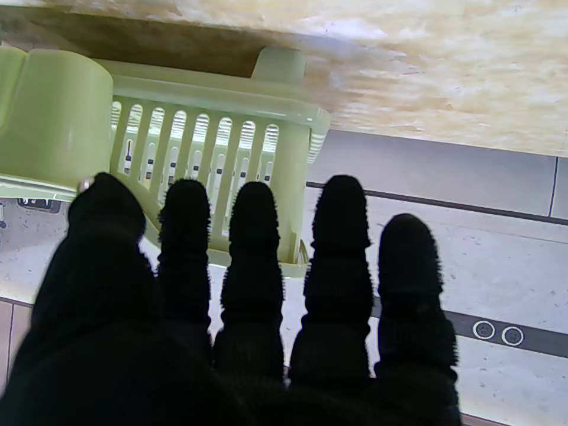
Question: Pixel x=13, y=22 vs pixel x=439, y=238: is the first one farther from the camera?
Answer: No

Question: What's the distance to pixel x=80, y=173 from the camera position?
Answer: 0.222 m

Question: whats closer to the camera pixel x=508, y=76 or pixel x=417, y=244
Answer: Pixel x=417, y=244

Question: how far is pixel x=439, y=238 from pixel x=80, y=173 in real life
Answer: 0.490 m

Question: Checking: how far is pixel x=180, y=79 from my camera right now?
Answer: 0.270 m

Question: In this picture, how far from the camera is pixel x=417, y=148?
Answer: 0.518 m

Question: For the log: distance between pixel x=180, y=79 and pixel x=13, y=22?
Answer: 0.199 m

